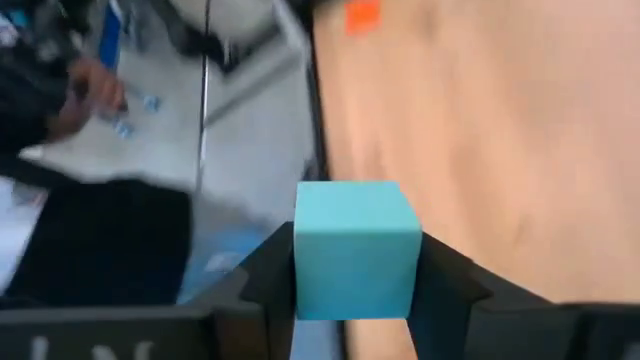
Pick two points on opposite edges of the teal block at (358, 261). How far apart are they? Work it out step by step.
True size ≈ 3.7 cm
Opposite edges: (358, 182), (358, 318)
Size in the image = 318 − 182 = 136 px
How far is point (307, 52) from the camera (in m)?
0.67
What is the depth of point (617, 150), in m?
0.32
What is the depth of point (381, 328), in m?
0.40
